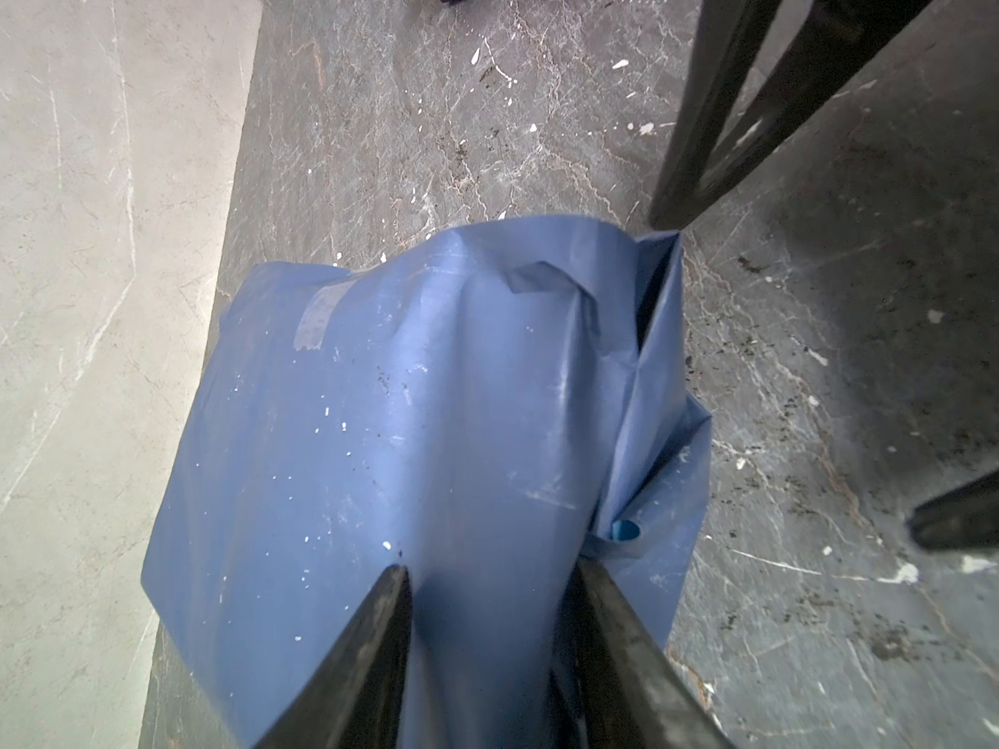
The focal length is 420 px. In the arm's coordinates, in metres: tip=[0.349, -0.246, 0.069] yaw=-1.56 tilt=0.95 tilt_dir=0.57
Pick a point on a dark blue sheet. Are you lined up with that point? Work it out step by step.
Dark blue sheet: pixel (442, 394)
Where the gripper would land if lowered vertically: (493, 596)
Error right in the image ≈ -0.004 m
Error up in the image ≈ 0.042 m
Image right, in the arm's axes = (cos(yaw), sin(yaw)) = (cos(-1.56), sin(-1.56)) = (0.011, -1.000)
Image up, in the arm's axes = (-sin(yaw), cos(yaw)) = (1.000, 0.011)
Move = error right · image right + error up · image up = -0.004 · (0.011, -1.000) + 0.042 · (1.000, 0.011) = (0.042, 0.004) m
Target = tip + move = (0.349, -0.246) + (0.042, 0.004) = (0.391, -0.242) m
Length of the move = √(0.042² + 0.004²) = 0.042 m
Lined up (within 0.02 m)? 0.042 ≥ 0.02, so no
